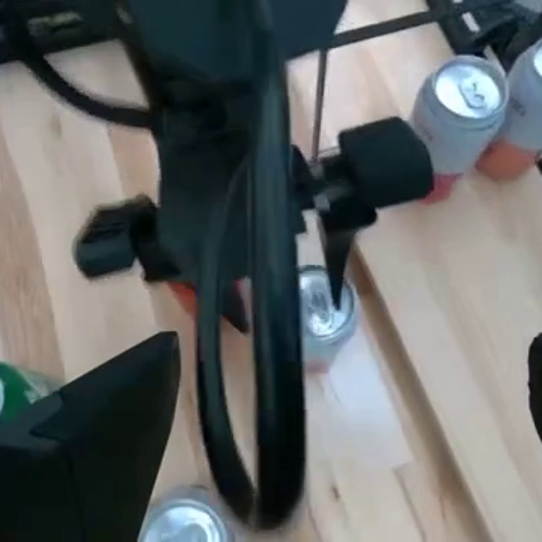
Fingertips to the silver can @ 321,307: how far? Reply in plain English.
roughly 23.7 centimeters
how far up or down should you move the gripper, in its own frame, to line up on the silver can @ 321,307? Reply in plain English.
You'd move 8.9 centimeters down.
